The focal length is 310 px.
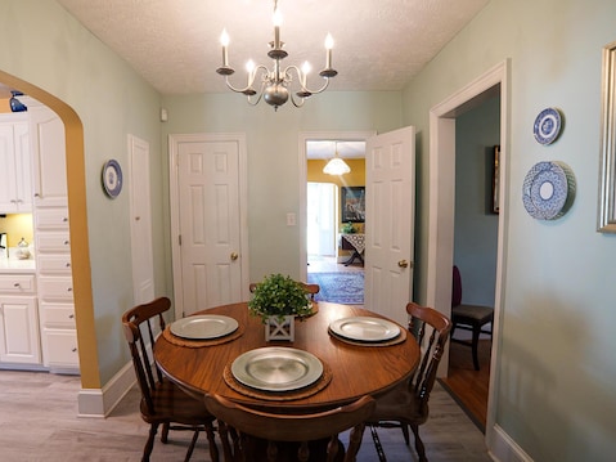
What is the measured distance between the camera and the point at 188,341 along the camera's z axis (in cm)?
144

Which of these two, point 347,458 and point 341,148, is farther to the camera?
point 341,148

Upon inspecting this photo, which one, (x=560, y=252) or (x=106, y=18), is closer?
(x=560, y=252)

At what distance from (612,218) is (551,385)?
2.62 ft

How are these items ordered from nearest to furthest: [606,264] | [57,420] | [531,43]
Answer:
[606,264] < [531,43] < [57,420]

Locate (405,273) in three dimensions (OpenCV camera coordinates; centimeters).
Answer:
(80, 36, 275)

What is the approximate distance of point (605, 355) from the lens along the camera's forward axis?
129 centimetres

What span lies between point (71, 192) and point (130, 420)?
61.5 inches

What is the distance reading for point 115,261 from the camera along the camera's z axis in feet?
7.15

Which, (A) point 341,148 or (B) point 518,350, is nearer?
(B) point 518,350

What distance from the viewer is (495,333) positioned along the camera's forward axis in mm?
1888

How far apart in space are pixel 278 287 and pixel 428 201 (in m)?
1.76

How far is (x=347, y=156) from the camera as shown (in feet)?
25.0

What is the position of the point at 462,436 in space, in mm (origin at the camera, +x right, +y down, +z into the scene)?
(934, 1275, 2042)

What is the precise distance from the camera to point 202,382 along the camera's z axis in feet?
3.68

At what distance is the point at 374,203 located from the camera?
3056 mm

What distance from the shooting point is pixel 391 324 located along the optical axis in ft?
5.51

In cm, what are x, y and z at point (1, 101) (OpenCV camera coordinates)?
(-290, -123, 264)

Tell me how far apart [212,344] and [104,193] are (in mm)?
1421

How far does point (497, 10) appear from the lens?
1.81 meters

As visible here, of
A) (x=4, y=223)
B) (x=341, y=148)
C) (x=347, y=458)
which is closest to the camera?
(x=347, y=458)

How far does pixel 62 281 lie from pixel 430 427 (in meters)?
2.89

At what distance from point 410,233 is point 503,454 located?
1511mm
